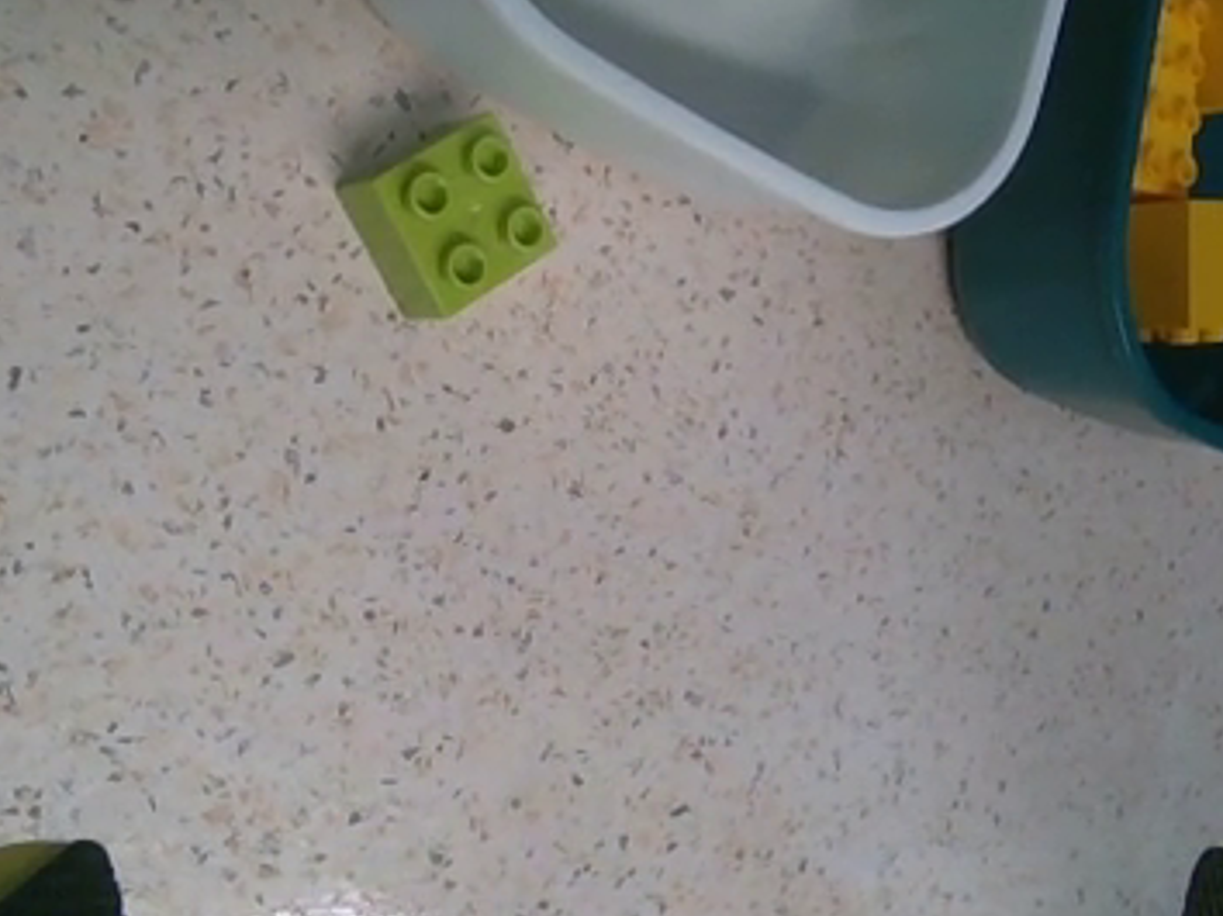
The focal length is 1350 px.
teleop here, will the lime green lego at (450,219) fit between the pads at 1.9 centimeters open?
[1] No
[2] Yes
Answer: 1
Distance of the white tray at (858,88) relative to the lime green lego at (450,219)?
[1] 12.1 centimeters
[2] 6.9 centimeters
[3] 4.0 centimeters
Answer: 1
Work out whether the lime green lego at (450,219) or the white tray is the more distant one.
[1] the lime green lego
[2] the white tray
Answer: 2
